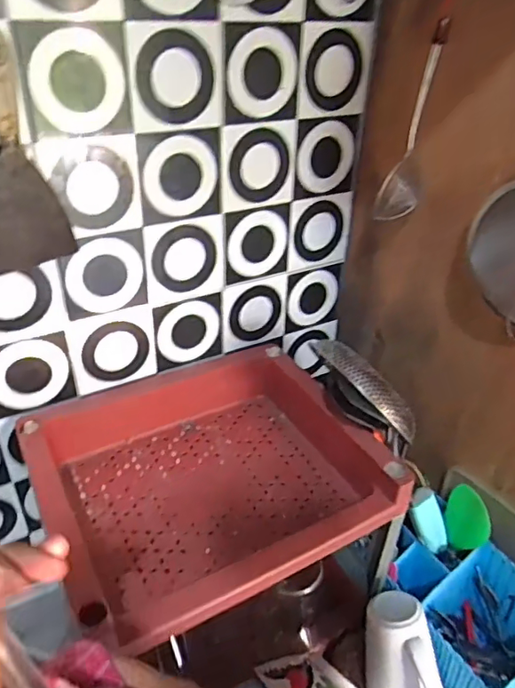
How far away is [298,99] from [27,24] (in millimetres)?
294

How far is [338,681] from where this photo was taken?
1.789 feet

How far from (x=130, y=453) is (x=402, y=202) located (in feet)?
1.500

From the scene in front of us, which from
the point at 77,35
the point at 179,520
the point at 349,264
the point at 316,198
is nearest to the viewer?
the point at 77,35

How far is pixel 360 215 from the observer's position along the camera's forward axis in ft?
2.438

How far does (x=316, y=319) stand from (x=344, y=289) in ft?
0.202

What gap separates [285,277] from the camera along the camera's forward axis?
743 millimetres

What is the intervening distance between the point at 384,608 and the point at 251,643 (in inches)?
8.50

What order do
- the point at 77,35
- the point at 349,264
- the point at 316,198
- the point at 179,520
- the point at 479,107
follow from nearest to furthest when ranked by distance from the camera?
the point at 77,35 → the point at 479,107 → the point at 179,520 → the point at 316,198 → the point at 349,264

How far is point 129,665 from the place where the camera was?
1.039 ft

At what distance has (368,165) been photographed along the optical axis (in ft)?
2.303

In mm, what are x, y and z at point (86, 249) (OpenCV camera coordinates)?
(-186, -103, 580)

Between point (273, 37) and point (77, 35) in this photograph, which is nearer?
point (77, 35)

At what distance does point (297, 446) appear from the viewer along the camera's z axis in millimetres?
705

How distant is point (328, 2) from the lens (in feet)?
1.885

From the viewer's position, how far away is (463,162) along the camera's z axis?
1.870 feet

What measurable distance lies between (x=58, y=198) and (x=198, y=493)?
1.190ft

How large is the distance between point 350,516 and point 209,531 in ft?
0.511

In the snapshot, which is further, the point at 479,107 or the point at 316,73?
the point at 316,73

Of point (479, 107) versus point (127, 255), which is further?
point (127, 255)

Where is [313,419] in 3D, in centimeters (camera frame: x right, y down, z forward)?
(7.2, 9.5, 67.9)

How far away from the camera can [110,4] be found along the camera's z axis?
0.475 m

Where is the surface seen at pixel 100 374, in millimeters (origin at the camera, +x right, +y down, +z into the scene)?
(-196, 38, 667)
